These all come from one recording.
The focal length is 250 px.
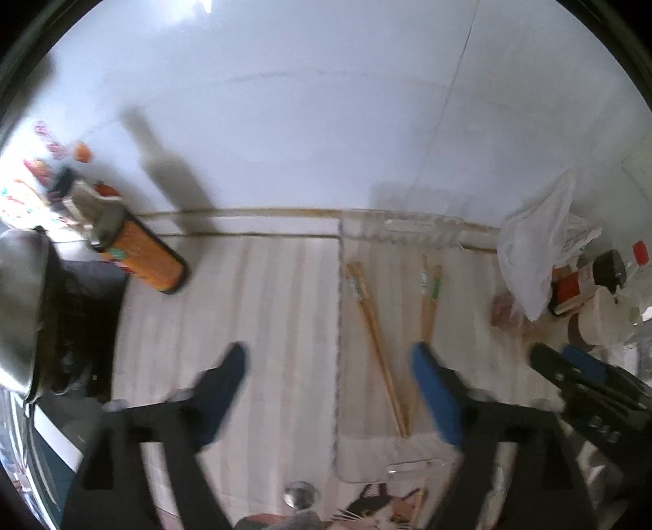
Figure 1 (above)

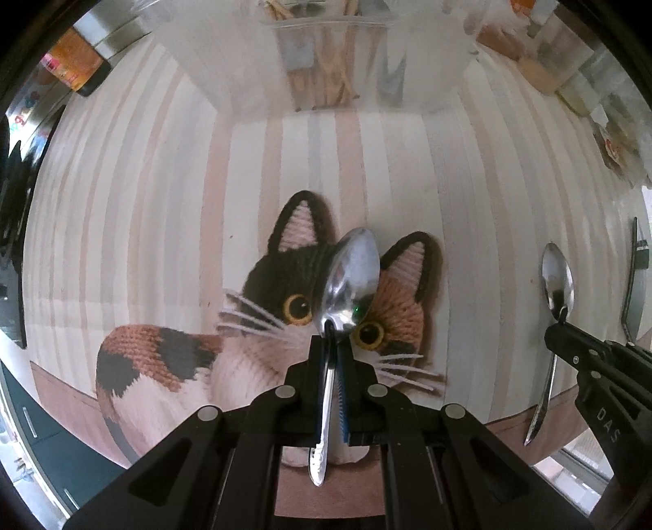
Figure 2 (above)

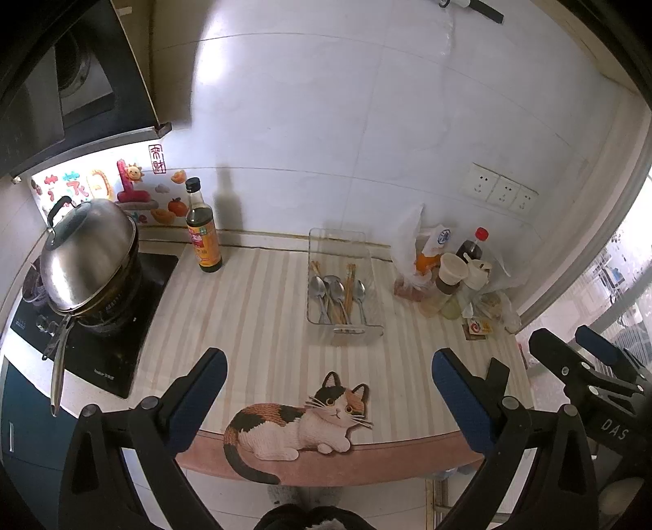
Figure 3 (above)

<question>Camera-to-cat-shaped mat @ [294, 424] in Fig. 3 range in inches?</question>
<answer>14.6 inches</answer>
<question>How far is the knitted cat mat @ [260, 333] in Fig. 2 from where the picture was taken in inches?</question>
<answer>4.7 inches</answer>
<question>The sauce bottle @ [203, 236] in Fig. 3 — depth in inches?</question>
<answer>18.5 inches</answer>
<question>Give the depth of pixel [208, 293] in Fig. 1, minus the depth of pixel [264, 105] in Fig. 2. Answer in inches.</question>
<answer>7.1 inches</answer>
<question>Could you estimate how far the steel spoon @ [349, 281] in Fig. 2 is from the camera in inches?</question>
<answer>4.2 inches</answer>
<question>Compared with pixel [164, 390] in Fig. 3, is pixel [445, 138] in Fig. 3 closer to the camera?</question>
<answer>no</answer>
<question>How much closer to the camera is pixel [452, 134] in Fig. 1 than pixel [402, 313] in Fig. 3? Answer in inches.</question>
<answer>14.9 inches</answer>
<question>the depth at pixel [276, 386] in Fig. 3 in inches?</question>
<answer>16.2 inches</answer>
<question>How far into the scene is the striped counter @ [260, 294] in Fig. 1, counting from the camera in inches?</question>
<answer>11.8 inches</answer>
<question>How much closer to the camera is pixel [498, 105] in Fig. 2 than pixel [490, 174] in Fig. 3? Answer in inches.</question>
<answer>13.2 inches</answer>
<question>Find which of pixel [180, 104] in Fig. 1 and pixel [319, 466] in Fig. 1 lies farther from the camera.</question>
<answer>pixel [319, 466] in Fig. 1</answer>
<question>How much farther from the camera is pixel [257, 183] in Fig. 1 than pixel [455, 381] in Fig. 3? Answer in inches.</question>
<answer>7.2 inches</answer>
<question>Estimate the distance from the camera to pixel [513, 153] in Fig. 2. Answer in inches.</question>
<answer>4.6 inches</answer>
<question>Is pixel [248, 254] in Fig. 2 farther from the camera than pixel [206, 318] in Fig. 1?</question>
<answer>no</answer>
